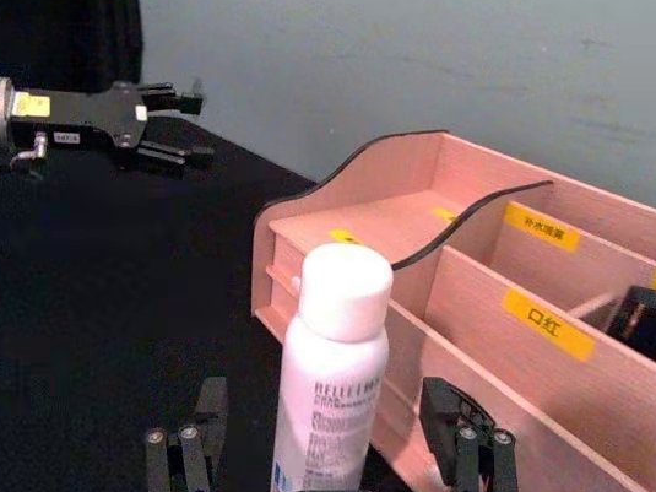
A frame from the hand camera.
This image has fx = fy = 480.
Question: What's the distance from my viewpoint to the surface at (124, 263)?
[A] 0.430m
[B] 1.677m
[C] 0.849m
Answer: [A]

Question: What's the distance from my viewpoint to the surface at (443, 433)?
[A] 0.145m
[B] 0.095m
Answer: [A]

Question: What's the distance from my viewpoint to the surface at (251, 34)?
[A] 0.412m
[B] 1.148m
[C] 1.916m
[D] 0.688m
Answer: [D]

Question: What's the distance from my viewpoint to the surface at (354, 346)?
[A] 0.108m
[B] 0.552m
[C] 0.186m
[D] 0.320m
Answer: [C]

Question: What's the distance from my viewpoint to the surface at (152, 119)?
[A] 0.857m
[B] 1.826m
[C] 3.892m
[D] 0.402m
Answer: [A]

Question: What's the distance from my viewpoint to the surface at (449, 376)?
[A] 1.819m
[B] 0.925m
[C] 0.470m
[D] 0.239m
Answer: [D]

